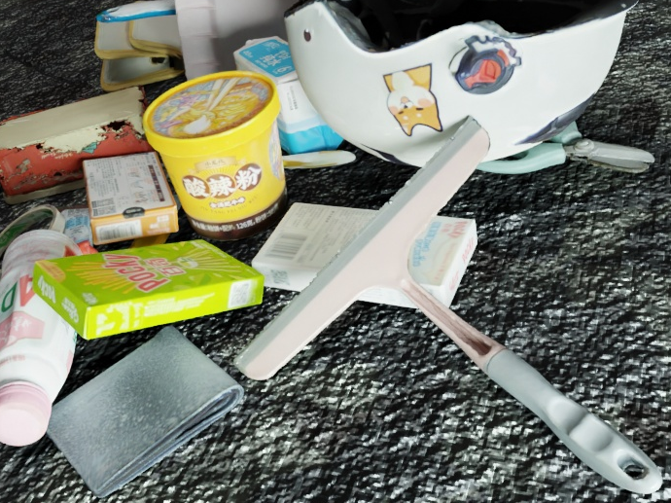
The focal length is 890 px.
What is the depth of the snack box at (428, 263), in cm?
69.5
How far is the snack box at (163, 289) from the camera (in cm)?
67.4
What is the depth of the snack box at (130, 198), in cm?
83.0
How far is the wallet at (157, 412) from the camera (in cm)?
61.9
